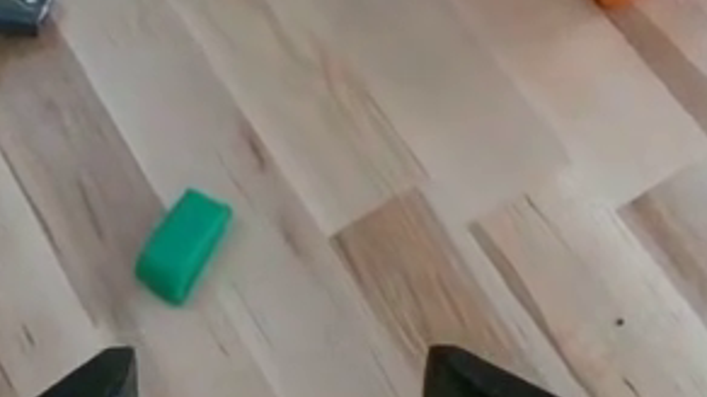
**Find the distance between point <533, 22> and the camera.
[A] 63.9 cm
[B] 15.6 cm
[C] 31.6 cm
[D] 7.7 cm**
C

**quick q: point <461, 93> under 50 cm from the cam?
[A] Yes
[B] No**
A

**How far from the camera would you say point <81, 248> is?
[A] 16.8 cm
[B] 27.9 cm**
B

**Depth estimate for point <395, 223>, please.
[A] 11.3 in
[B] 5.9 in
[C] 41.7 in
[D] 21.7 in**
A

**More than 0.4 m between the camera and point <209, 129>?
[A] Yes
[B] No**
B

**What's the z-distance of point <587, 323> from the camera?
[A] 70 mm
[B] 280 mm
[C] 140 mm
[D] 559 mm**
B

